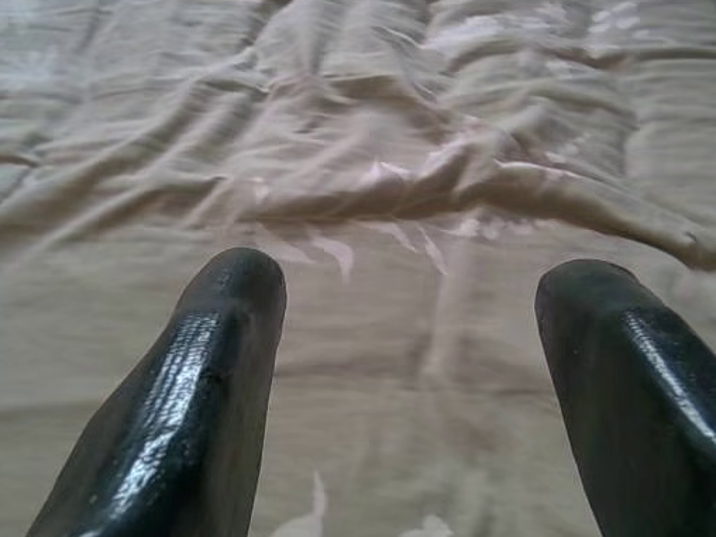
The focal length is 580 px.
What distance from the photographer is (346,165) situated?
38.0 cm

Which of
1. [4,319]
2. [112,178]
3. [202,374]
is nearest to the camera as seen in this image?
[202,374]

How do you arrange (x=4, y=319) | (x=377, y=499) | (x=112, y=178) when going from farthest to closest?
(x=112, y=178)
(x=4, y=319)
(x=377, y=499)

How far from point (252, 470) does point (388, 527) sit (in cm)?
20.0

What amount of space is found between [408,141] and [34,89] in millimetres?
297

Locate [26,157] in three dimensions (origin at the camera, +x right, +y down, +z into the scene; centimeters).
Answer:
(-23.4, -7.9, 39.8)

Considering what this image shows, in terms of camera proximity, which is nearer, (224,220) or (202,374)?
(202,374)

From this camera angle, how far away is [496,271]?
0.335m

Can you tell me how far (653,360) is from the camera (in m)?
0.068

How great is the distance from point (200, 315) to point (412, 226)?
287mm

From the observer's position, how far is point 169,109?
1.382ft

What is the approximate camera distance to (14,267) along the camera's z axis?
34.7 centimetres

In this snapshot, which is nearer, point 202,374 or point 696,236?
point 202,374

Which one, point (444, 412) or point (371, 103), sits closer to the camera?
point (444, 412)

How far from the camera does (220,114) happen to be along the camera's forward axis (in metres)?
0.416

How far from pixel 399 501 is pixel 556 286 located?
19.9 centimetres

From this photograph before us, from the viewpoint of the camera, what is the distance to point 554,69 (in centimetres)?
43.9

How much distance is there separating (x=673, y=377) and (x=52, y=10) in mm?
589

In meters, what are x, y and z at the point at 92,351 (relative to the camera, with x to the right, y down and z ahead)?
(-0.146, 0.045, 0.313)

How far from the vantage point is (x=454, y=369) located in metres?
0.301

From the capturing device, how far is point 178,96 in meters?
0.429

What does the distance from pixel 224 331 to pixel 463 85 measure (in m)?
0.399

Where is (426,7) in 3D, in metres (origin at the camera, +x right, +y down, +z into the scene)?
(0.060, -0.231, 0.491)
